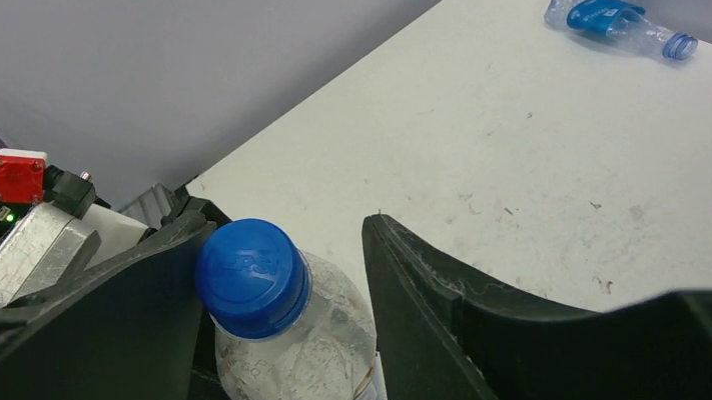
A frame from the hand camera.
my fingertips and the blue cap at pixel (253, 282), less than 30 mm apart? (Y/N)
N
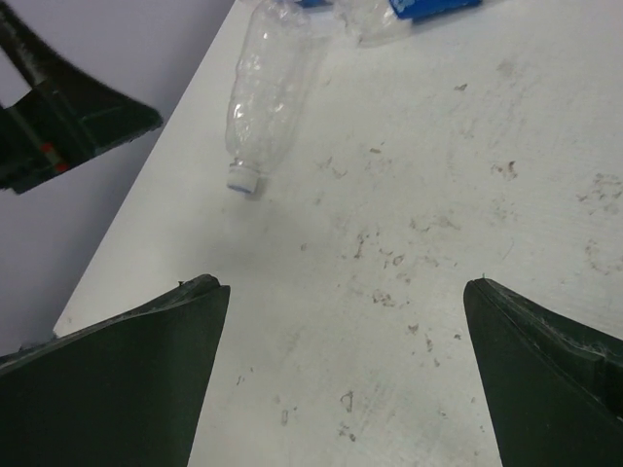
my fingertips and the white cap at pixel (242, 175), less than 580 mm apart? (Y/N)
Y
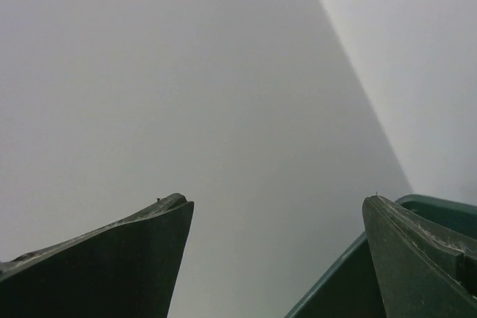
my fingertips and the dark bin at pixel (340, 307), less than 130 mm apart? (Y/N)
N
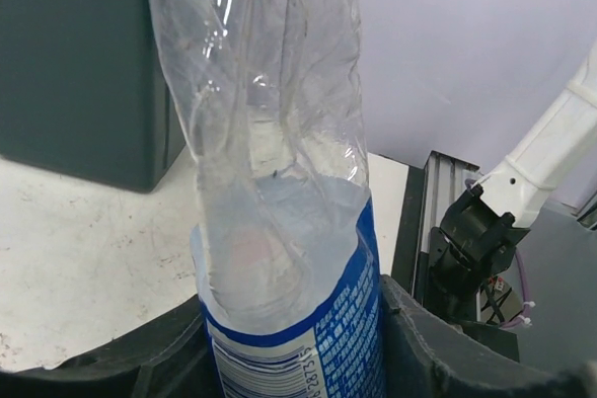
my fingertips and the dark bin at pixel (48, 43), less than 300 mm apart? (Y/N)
N
